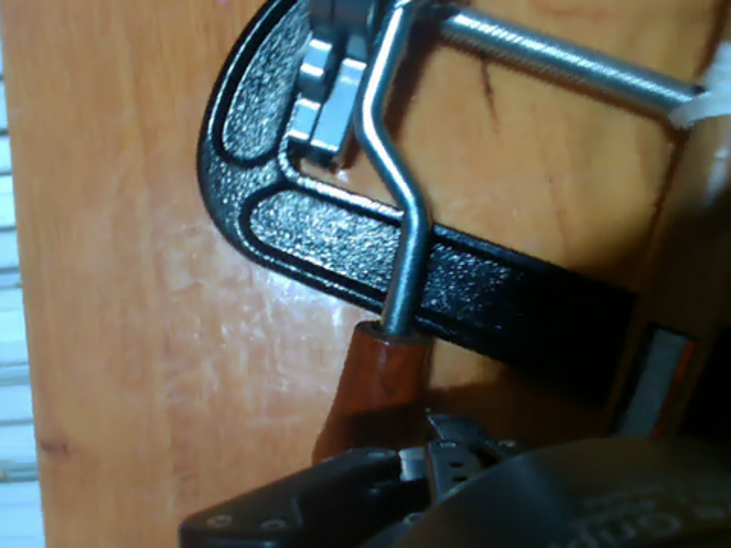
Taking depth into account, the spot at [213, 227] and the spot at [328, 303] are 6.2 centimetres apart.
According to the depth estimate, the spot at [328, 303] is 30.2 centimetres from the camera.
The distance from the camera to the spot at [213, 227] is 30.5 centimetres.
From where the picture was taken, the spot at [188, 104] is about 30.5 centimetres away.
